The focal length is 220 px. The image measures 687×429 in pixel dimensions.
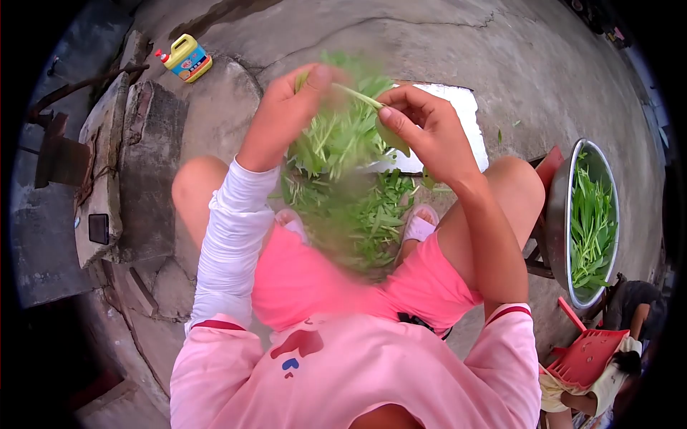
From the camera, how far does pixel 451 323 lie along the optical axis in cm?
35.4

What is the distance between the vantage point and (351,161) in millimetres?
492

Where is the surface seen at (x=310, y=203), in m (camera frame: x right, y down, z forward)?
(-0.099, -0.037, 0.638)

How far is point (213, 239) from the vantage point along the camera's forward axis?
22.1 cm

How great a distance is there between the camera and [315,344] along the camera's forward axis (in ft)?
0.770

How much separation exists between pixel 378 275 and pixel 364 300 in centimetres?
28.1

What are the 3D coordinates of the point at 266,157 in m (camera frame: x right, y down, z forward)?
(-0.073, -0.054, 0.191)

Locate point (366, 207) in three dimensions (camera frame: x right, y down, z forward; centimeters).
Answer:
(6.2, -2.3, 61.3)

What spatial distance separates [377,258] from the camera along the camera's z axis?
64.6 cm

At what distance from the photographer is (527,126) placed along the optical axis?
59.1cm

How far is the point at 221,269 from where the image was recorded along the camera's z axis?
22.7 cm

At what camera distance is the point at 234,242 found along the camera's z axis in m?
0.220

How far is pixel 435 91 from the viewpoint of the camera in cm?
59.8

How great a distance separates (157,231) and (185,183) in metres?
0.482

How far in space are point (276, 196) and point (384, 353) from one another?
1.782 ft
